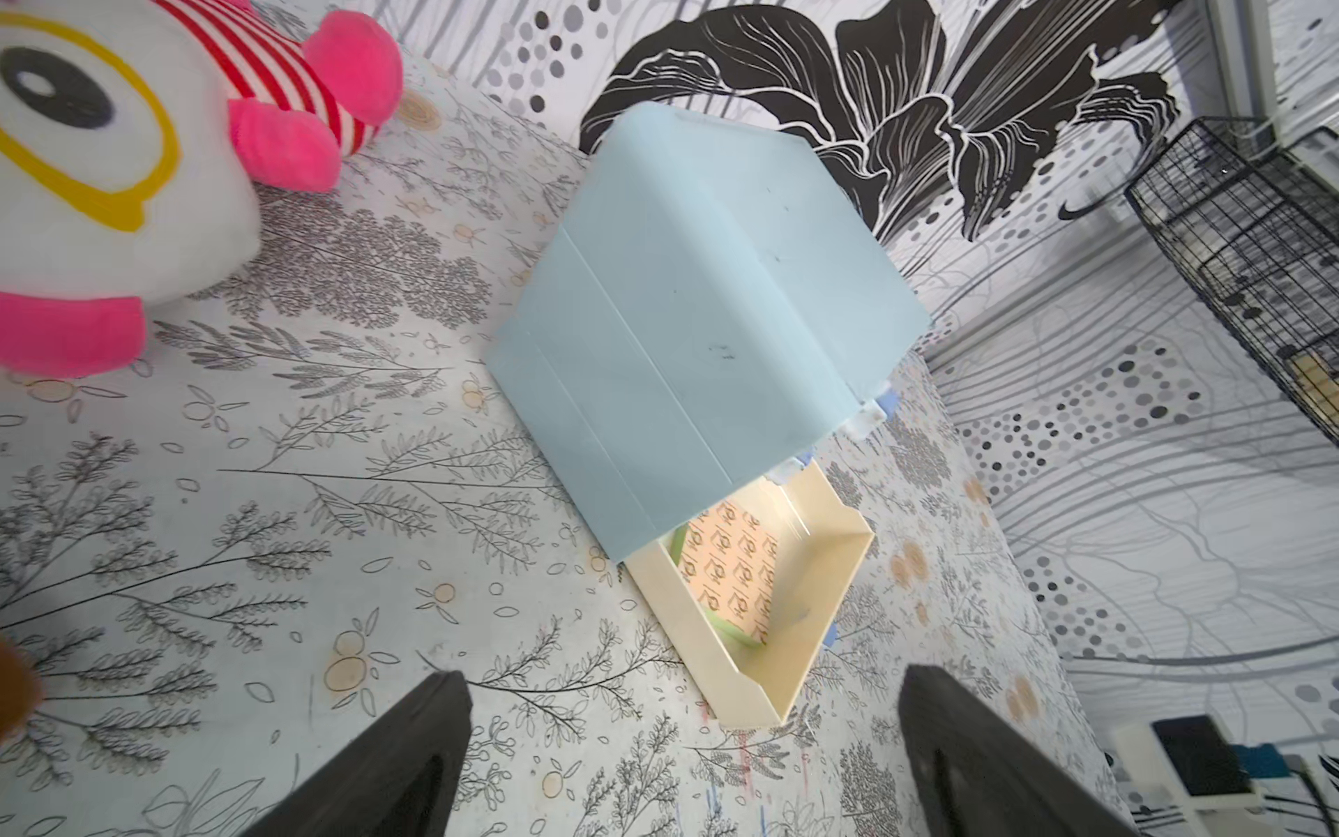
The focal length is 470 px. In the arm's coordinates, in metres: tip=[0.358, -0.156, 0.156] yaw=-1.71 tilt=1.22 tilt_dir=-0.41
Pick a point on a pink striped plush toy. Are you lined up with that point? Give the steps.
Pink striped plush toy: at (164, 102)
Spot straight below the gripper: (457, 749)
Error right in the picture ≈ -0.166 m
Error up in the picture ≈ 0.162 m
Picture right, in the arm's axes = (cos(yaw), sin(yaw)) = (cos(-1.71), sin(-1.71)) = (-0.139, -0.990)
Picture up, in the arm's axes = (-sin(yaw), cos(yaw)) = (0.990, -0.139)
Move = error right · picture right + error up · picture up = -0.166 · (-0.139, -0.990) + 0.162 · (0.990, -0.139) = (0.183, 0.142) m
New position = tip + move = (0.358, -0.156) + (0.183, 0.142) = (0.541, -0.014) m
Distance to move = √(0.183² + 0.142²) = 0.232 m
Lined up (within 0.02 m)? 0.232 ≥ 0.02, so no
